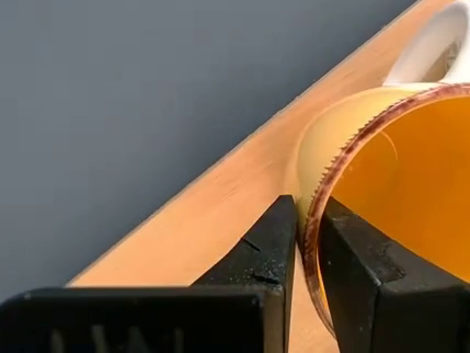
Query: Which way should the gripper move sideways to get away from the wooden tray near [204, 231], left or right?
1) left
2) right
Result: 2
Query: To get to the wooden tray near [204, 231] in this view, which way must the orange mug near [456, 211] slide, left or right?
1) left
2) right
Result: 1
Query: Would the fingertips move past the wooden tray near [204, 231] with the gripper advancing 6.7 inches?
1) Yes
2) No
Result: 1
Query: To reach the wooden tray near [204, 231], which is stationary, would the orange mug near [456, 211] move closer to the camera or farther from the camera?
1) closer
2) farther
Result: 2
